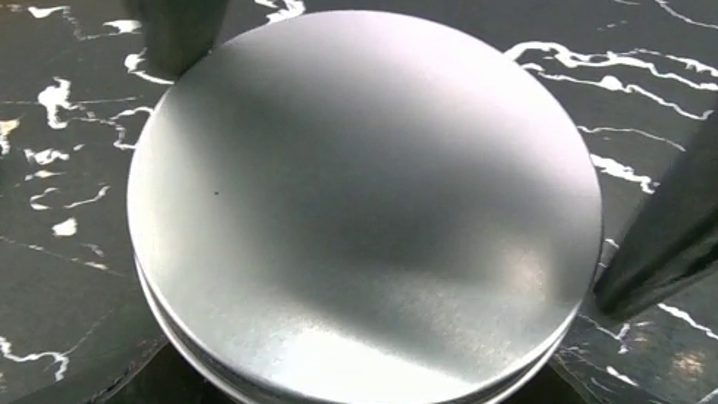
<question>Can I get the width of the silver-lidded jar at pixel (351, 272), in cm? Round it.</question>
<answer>8</answer>
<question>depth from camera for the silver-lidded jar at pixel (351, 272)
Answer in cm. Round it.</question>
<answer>9</answer>
